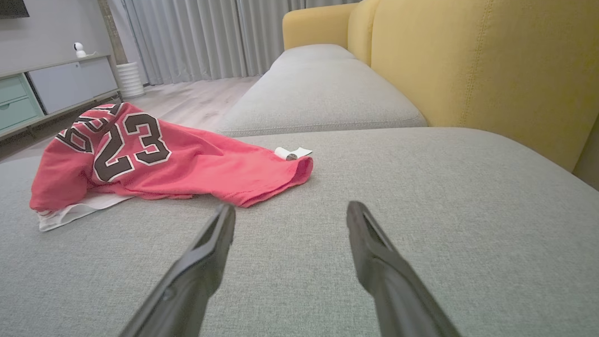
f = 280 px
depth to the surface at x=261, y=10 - 3.393 metres.
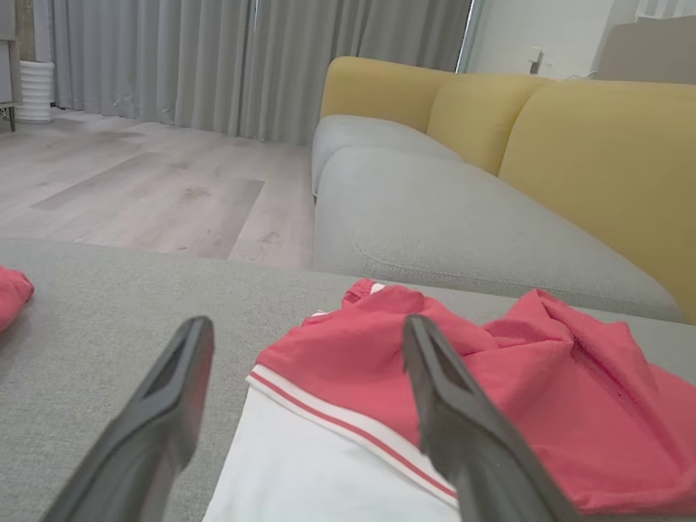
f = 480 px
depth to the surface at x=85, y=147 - 2.486 metres.
